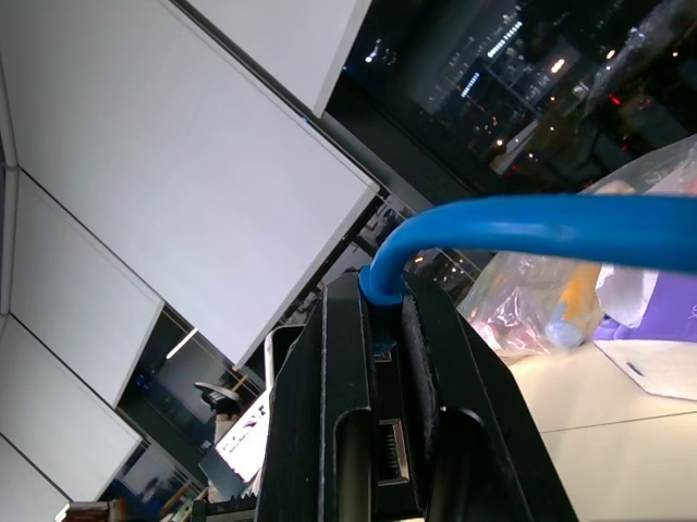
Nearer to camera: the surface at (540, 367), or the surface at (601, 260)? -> the surface at (601, 260)
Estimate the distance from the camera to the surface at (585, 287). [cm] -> 45.1 cm
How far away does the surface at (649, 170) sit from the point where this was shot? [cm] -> 45.0 cm
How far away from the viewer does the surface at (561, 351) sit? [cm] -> 45.2 cm
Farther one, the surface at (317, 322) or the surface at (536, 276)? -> the surface at (536, 276)
